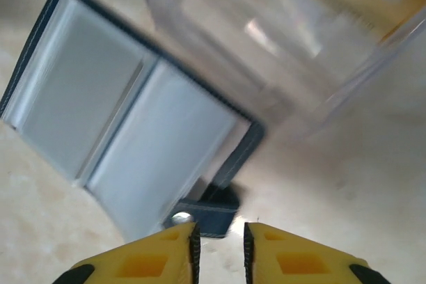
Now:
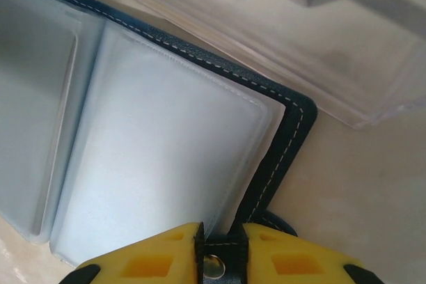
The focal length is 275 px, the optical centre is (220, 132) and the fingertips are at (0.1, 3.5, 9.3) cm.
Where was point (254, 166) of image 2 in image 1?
[219, 157]
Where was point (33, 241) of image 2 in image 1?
[73, 183]
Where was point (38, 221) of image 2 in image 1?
[82, 170]
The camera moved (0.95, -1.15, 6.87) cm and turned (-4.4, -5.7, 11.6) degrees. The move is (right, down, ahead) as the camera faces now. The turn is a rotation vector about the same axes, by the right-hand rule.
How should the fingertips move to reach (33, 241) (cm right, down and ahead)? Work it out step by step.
In image 1: (73, 183)
Lens distortion: small
With the camera's turn undone = (73, 183) rotated by (4.4, 5.7, -11.6) degrees = (118, 184)
Parallax in x = 118 - 33 = 85 px
Pixels from centre = 118 - 220 = -102 px
Depth = (focal length * move right - pixels from centre * move ahead) / parallax = (275 * 0.95 - (-102) * 6.87) / 85 = (261.25 - (-700.74)) / 85 = 961.99 / 85 = 11.3 cm
Right of the camera = (x - centre x) * depth / focal length = (33 - 220) * 11.3 / 275 = -7.7 cm
Down from the camera = (y - centre y) * depth / focal length = (241 - 132) * 11.3 / 275 = 4.5 cm
Offset = (right, down, depth) - fingertips = (-7.7, 4.5, 11.3) - (0.1, 3.5, 9.3) = (-7.8, 1.0, 2.0) cm
Would the fingertips close on that exact spot? no
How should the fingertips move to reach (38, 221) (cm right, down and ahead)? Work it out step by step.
In image 1: (82, 170)
Lens distortion: small
With the camera's turn undone = (82, 170) rotated by (4.4, 5.7, -11.6) degrees = (124, 170)
Parallax in x = 124 - 38 = 86 px
Pixels from centre = 124 - 220 = -96 px
Depth = (focal length * move right - pixels from centre * move ahead) / parallax = (275 * 0.95 - (-96) * 6.87) / 86 = (261.25 - (-659.52)) / 86 = 920.77 / 86 = 10.7 cm
Right of the camera = (x - centre x) * depth / focal length = (38 - 220) * 10.7 / 275 = -7.1 cm
Down from the camera = (y - centre y) * depth / focal length = (221 - 132) * 10.7 / 275 = 3.5 cm
Offset = (right, down, depth) - fingertips = (-7.1, 3.5, 10.7) - (0.1, 3.5, 9.3) = (-7.2, 0.0, 1.4) cm
Would the fingertips close on that exact spot? no
